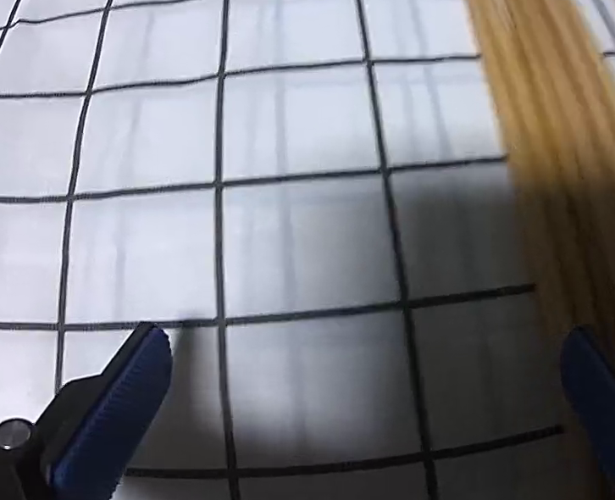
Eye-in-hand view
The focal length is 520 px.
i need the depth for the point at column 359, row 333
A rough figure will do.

Roughly 13 cm.

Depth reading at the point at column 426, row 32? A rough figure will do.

Looks like 16 cm.

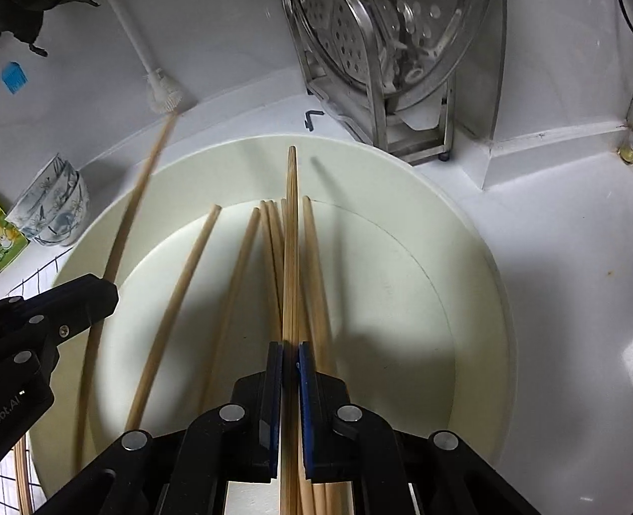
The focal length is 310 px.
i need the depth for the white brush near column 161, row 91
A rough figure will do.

Roughly 32 cm.

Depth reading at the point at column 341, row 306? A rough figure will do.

Looks like 18 cm.

